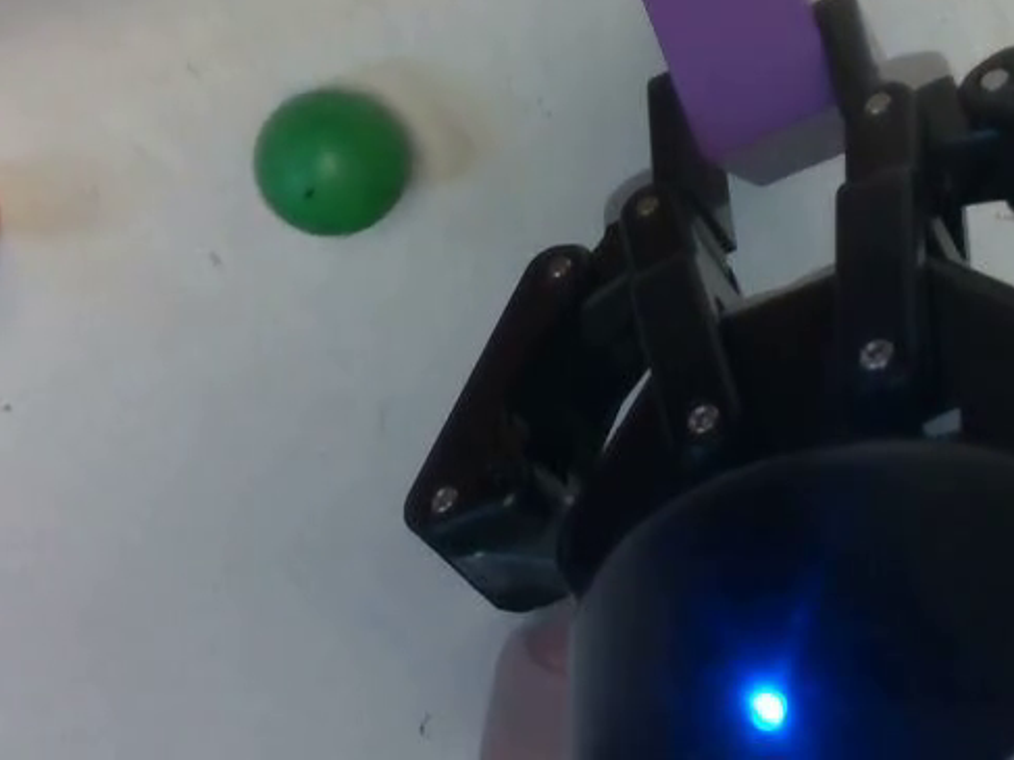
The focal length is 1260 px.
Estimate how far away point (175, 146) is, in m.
0.398
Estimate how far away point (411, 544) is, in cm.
49.3
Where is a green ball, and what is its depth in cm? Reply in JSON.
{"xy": [330, 150], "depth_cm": 35.1}
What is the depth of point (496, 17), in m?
0.363
